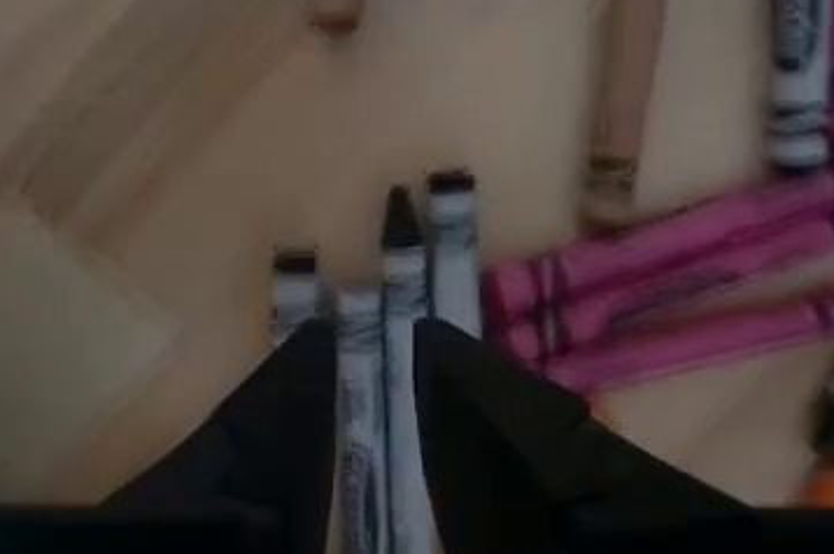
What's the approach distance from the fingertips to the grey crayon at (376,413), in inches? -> Around 1.0 in forward.
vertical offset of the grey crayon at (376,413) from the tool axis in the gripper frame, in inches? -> Move the gripper 1.0 in down.
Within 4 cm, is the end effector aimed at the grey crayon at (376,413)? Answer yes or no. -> yes
